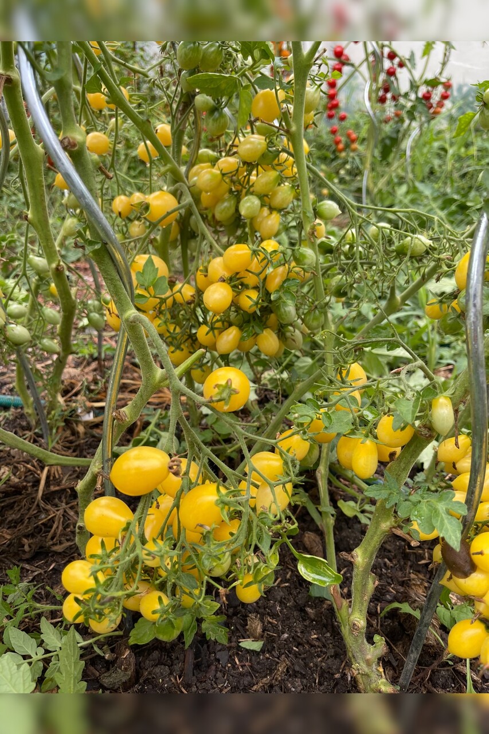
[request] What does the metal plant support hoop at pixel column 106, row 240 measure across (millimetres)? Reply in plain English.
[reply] Approximately 10mm.
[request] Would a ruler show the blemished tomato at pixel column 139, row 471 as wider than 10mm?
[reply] yes
